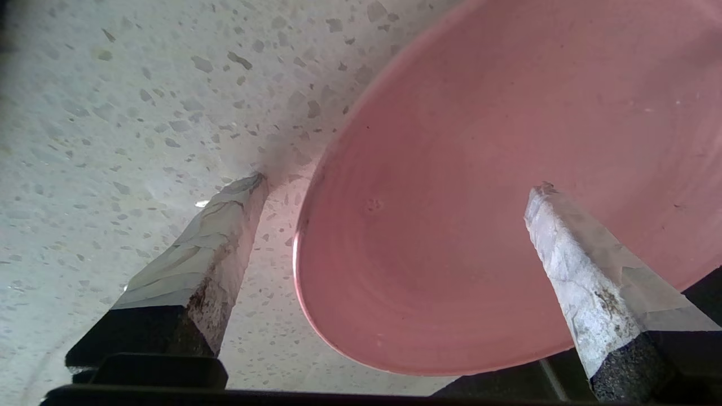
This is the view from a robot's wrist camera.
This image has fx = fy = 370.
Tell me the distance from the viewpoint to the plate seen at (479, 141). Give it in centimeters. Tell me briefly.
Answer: From where the picture was taken, the plate seen at (479, 141) is about 12.4 cm away.
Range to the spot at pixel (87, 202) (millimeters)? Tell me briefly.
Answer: From the lens, the spot at pixel (87, 202) is about 118 mm away.
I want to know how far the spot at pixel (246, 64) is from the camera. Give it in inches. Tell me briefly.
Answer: The distance from the camera to the spot at pixel (246, 64) is 3.9 in.
